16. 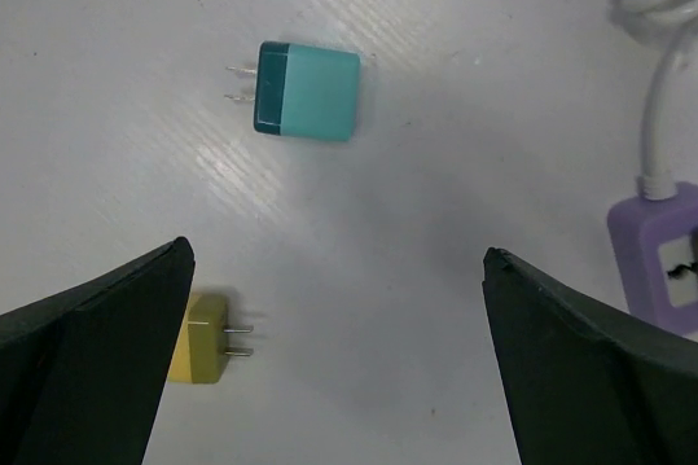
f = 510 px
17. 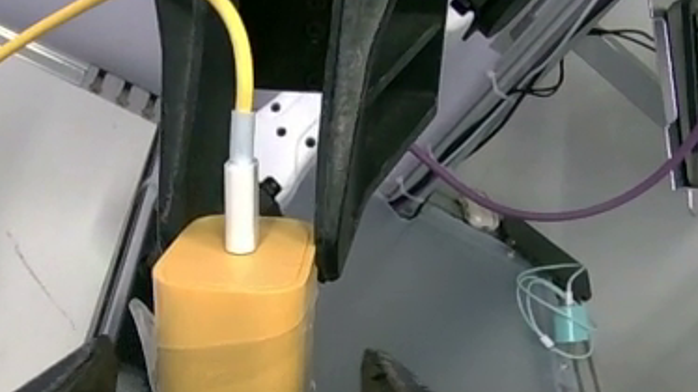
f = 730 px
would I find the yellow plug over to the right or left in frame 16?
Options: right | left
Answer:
left
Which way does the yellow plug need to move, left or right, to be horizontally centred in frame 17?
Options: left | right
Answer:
right
